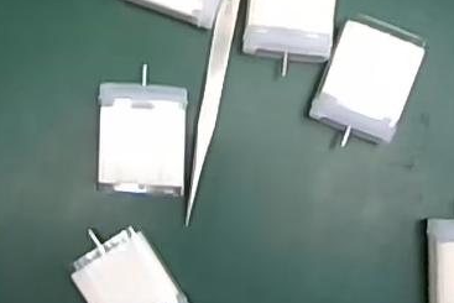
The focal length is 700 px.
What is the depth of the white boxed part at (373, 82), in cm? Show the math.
Edge pixels: (390, 26), (340, 146)
True span ≈ 6.3 cm
Span in the image = √((390 − 340)² + (146 − 26)²) = 130 px
Depth = focal length × true span ÷ span in the image = 700 × 6.3 ÷ 130 = 33.9 cm
